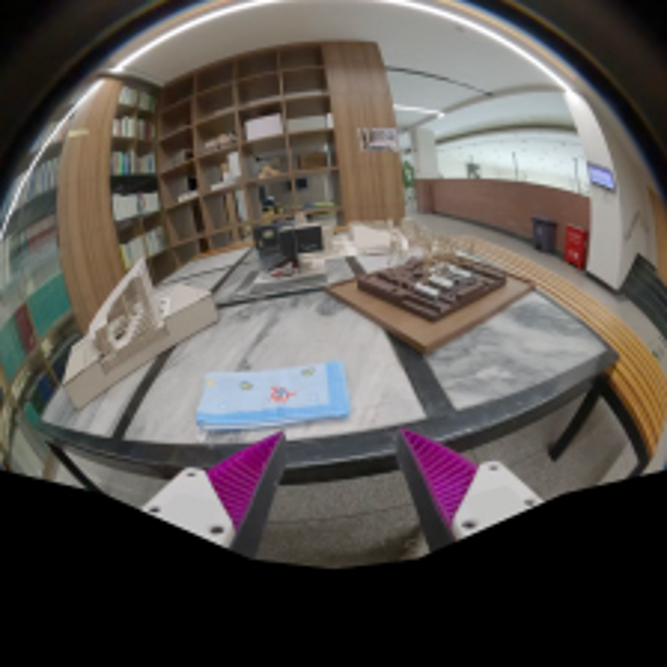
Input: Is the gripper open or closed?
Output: It is open.
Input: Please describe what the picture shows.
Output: A wide-angle view shows a gripper facing a marble-patterned table that holds a folded cloth and several architectural models, with wooden bookshelves behind it.
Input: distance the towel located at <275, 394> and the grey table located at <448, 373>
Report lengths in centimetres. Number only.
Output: 29
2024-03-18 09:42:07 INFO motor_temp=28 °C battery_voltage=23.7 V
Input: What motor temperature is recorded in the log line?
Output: 28 °C
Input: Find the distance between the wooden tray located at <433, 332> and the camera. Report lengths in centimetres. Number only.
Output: 53
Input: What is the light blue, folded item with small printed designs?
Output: It appears to be a folded cloth or towel.
